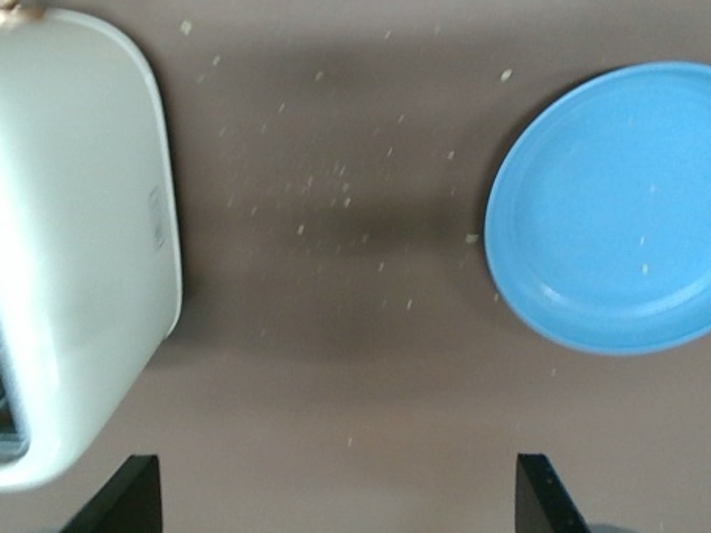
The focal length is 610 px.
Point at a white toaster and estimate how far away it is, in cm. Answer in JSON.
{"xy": [28, 247], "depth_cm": 25.4}
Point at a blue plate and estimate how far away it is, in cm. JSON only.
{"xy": [647, 202], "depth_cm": 39.3}
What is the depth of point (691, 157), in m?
0.378
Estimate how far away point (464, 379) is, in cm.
46.6
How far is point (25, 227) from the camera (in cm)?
25.1
